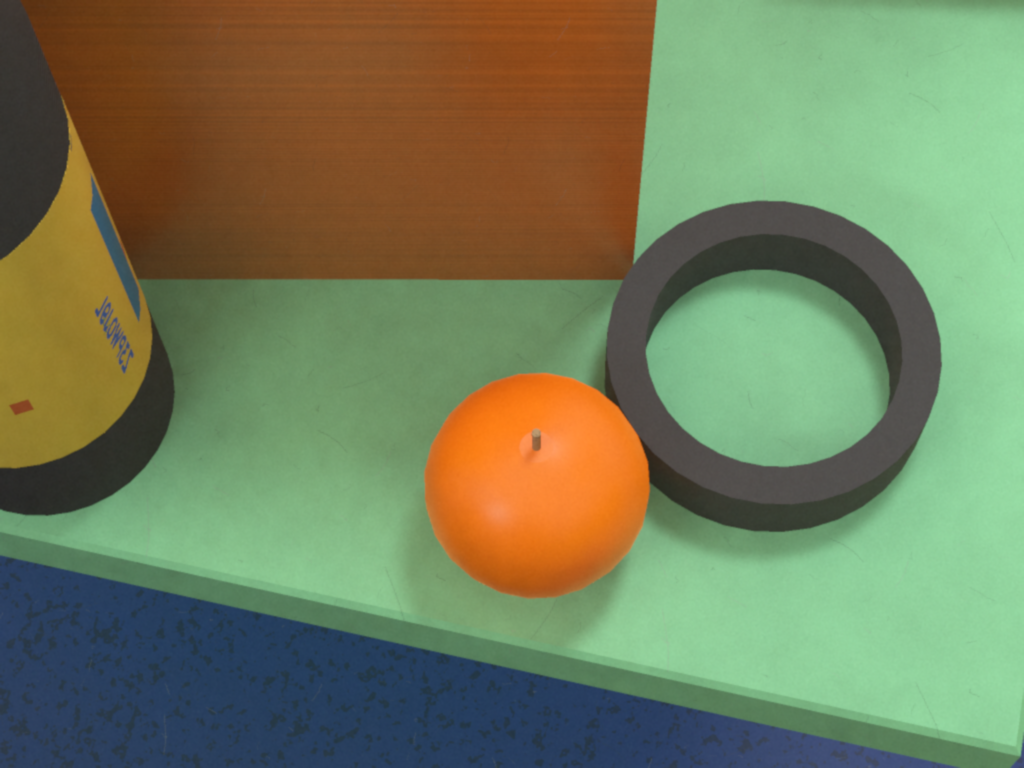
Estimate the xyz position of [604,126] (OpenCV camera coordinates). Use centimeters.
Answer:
(2.5, -7.0, 54.8)

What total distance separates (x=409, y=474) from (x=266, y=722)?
0.932 metres

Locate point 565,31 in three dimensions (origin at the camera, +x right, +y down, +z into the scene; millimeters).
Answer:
(13, -89, 506)

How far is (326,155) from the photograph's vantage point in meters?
0.563

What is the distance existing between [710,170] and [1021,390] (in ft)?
0.396

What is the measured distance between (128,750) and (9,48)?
1.120 metres

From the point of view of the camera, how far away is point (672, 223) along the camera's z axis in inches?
25.23

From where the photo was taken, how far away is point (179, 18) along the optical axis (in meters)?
0.502

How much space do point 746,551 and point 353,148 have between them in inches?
6.54

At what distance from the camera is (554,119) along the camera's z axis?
544 mm

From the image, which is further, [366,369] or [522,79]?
[366,369]

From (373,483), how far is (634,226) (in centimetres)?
11.0

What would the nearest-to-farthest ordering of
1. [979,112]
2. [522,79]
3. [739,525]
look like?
[522,79]
[739,525]
[979,112]

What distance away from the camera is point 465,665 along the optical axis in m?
1.515

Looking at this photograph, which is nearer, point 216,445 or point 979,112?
point 216,445

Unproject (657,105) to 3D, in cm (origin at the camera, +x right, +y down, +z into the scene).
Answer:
(4.8, -9.1, 65.8)

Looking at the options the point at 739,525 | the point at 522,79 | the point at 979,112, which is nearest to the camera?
the point at 522,79

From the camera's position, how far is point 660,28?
2.199 feet

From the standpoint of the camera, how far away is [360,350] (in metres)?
0.624

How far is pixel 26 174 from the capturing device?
45.7cm

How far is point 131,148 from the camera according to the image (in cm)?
56.1

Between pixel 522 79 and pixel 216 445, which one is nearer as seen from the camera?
pixel 522 79

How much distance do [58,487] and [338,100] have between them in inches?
5.70
